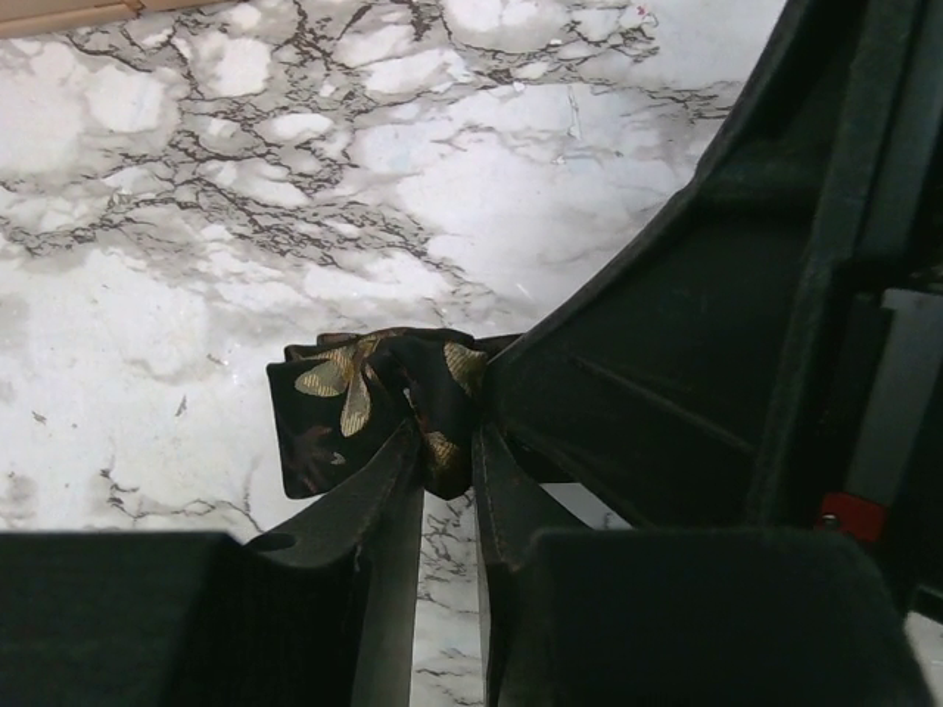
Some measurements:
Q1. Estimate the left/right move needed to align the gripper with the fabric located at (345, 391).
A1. Maybe 26mm left.

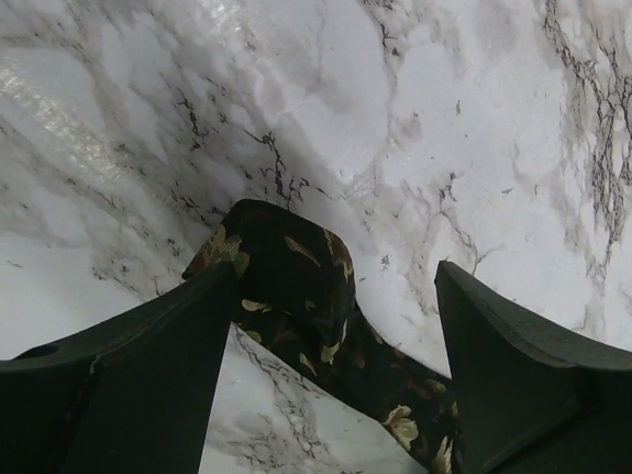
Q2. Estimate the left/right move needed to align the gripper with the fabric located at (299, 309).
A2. Maybe 15mm left.

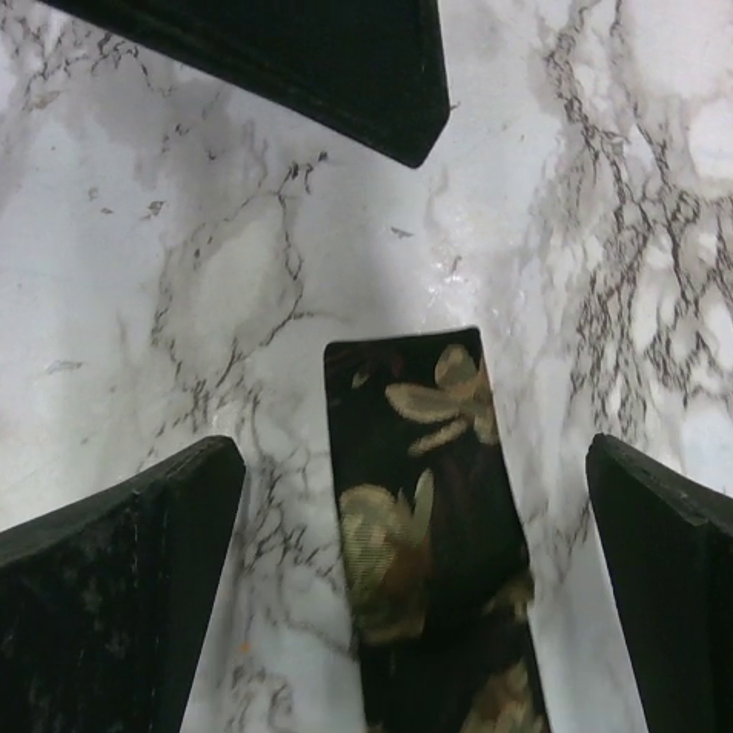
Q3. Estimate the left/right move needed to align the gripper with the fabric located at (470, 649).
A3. Maybe 15mm right.

